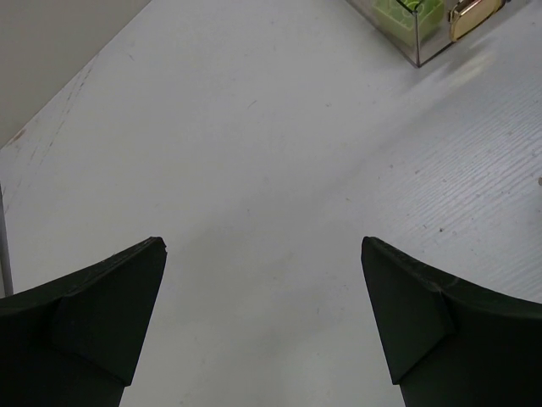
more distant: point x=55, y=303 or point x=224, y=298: point x=224, y=298
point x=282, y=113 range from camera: 0.324 m
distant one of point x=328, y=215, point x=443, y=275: point x=328, y=215
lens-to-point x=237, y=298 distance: 0.292 m
